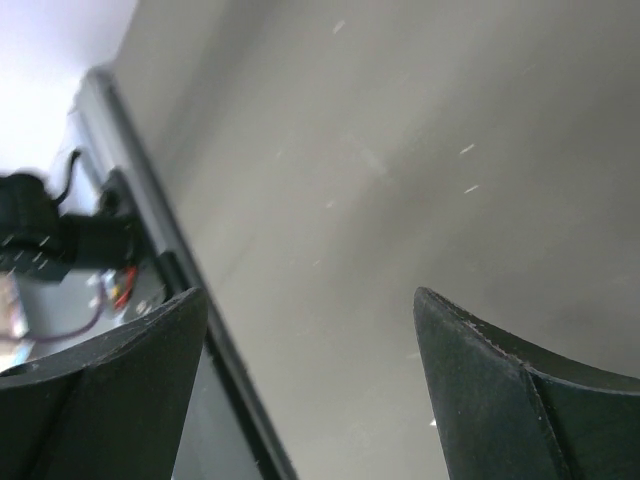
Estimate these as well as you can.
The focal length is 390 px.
depth reading for the point at (554, 191): 17.5 cm
nearer to lens (the point at (40, 102) / the point at (618, 224)): The point at (618, 224)
the point at (625, 145) range from camera: 15.9 cm
